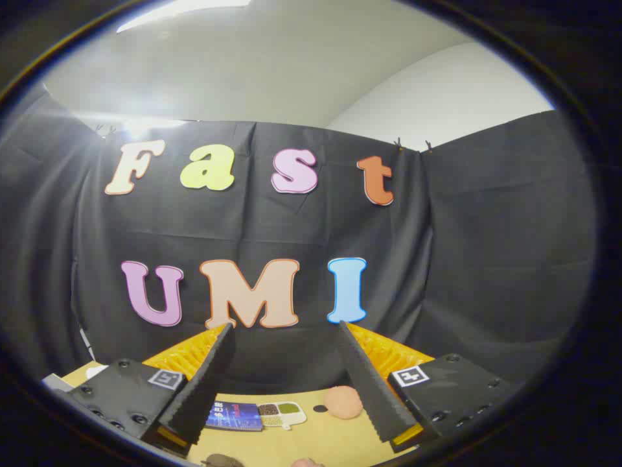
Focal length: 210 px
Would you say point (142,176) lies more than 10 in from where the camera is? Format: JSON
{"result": true}
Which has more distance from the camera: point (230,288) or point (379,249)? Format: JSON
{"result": "point (379,249)"}
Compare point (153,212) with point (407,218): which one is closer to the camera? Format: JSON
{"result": "point (153,212)"}
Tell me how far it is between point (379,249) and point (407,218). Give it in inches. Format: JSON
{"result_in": 9.9}
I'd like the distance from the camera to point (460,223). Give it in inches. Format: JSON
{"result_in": 32.1}
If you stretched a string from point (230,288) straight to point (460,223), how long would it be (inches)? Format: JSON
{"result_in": 41.0}
